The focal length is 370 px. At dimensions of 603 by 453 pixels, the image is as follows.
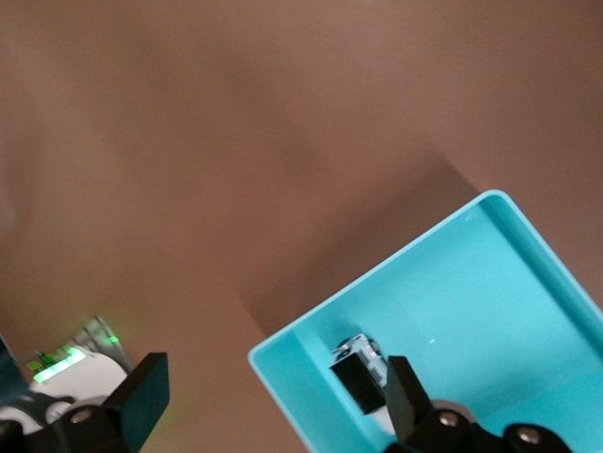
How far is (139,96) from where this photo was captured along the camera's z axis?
0.558m

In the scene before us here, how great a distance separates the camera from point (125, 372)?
0.633 metres

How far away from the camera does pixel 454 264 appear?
1.418ft

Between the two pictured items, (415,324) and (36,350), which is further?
(36,350)

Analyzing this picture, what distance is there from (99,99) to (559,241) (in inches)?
25.91

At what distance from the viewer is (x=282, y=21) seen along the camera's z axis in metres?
0.468

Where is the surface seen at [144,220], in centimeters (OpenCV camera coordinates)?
(-24.6, -0.9, 58.5)

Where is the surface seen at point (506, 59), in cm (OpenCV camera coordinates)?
(21.6, -17.6, 38.9)

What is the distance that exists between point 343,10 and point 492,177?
26.0 cm

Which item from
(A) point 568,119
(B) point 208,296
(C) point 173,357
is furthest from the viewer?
(C) point 173,357

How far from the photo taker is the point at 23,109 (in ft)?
2.117

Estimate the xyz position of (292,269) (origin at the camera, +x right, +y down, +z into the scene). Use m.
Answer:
(-0.012, 0.059, 0.507)

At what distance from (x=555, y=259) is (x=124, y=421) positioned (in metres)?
0.331

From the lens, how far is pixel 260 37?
1.576 feet

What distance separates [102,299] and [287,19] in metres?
0.530

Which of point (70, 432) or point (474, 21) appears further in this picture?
point (474, 21)

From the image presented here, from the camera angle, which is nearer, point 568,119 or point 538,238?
point 538,238

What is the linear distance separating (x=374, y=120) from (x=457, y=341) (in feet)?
0.925

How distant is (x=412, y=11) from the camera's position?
41.5 cm

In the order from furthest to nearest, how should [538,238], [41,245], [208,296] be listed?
[41,245] → [208,296] → [538,238]

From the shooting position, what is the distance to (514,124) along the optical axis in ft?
1.291

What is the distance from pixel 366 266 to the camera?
47.0 centimetres

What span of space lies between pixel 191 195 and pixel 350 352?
0.311 m
